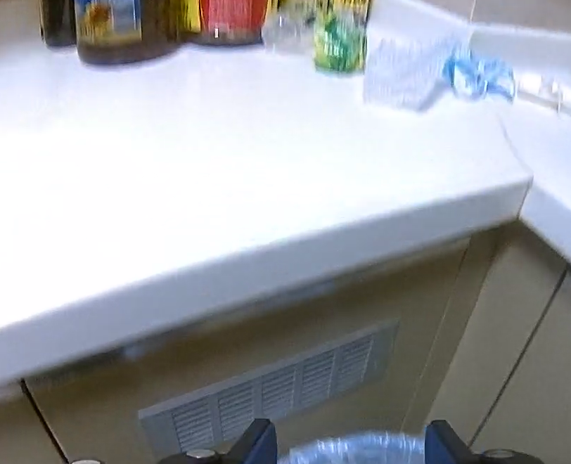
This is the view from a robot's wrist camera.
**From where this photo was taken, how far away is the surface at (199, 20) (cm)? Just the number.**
54.6

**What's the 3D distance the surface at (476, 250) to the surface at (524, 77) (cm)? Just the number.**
22.6

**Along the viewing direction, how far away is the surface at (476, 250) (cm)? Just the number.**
43.5

